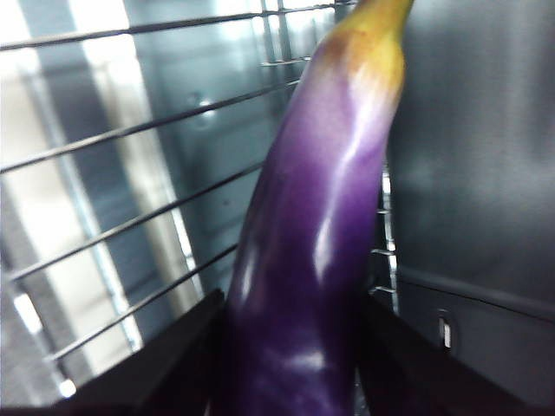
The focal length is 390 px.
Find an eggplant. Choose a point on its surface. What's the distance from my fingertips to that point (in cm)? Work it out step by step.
Where the fingertips would meet: at (287, 300), depth ≈ 12.3 cm
Eggplant: at (301, 268), depth ≈ 9.6 cm
Forward = object depth - fingertip depth = 9.6 - 12.3 = -2.7 cm
Right of the fingertips ≈ 0.3 cm
Down from the fingertips ≈ -1.5 cm
Distance = √(forward² + right² + down²) = √((-2.7)² + 0.3² + (-1.5)²) = 3.1 cm
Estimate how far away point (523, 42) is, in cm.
20.9
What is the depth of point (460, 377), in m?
0.073
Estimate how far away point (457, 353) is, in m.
0.321
